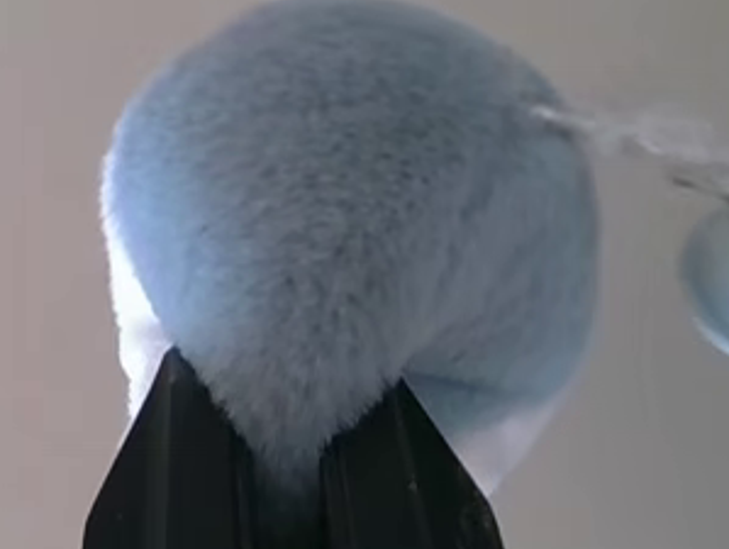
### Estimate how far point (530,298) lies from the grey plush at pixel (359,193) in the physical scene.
About 0.027 m

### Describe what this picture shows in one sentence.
A soft, fuzzy blue-grey object is between two black gripper fingers against a plain greyish-beige background, with a wispy whitish strand and part of another bluish object at the right.

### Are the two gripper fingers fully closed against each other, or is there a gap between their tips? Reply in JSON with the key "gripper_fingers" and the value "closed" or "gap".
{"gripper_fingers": "gap"}

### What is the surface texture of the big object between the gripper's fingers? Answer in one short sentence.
It has a soft, fuzzy texture like short plush fur.

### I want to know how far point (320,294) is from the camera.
About 0.107 m

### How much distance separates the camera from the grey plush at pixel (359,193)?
About 0.113 m

